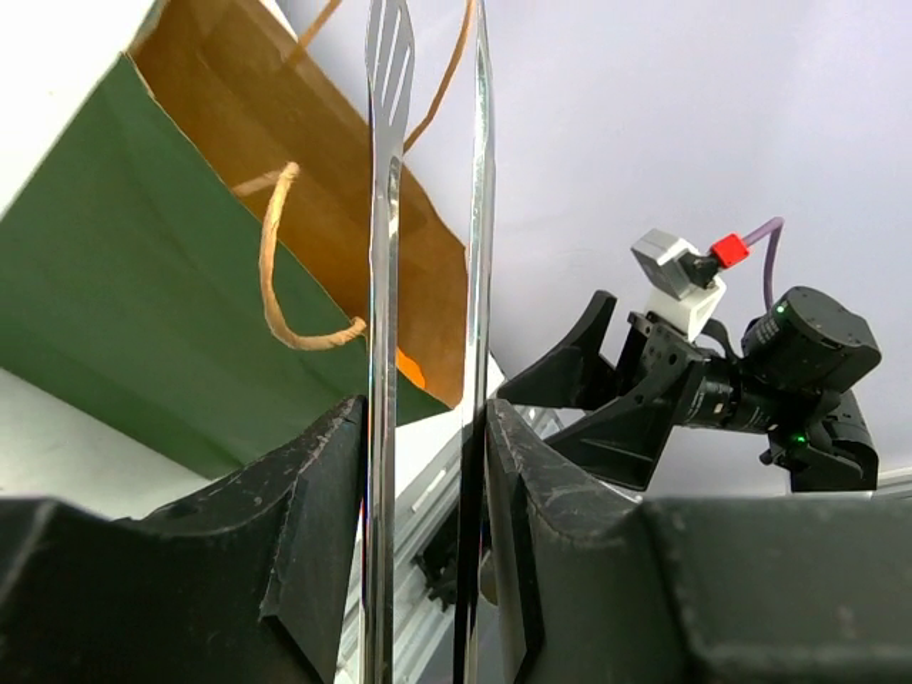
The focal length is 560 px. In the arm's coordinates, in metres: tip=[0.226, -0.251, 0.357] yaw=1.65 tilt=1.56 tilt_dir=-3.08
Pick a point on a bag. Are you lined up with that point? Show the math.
Bag: pixel (131, 305)
Where the gripper would land if it went straight down: (27, 611)
Error right in the picture ~ -0.044 m, ignoring height (the point only appears right of the landing spot because of the viewpoint)
Error up in the picture ~ 0.129 m
Picture right, in the arm's axes = (cos(yaw), sin(yaw)) = (cos(1.65), sin(1.65)) = (-0.079, 0.997)
Picture up, in the arm's axes = (-sin(yaw), cos(yaw)) = (-0.997, -0.079)
Move = error right * picture right + error up * picture up = -0.044 * (-0.079, 0.997) + 0.129 * (-0.997, -0.079) = (-0.125, -0.054) m
Goal = tip + move = (0.226, -0.251) + (-0.125, -0.054) = (0.101, -0.305) m
Length of the move = sqrt((-0.125)**2 + (-0.054)**2) = 0.136 m
Lined up (within 0.02 m)? 0.136 >= 0.02, so no
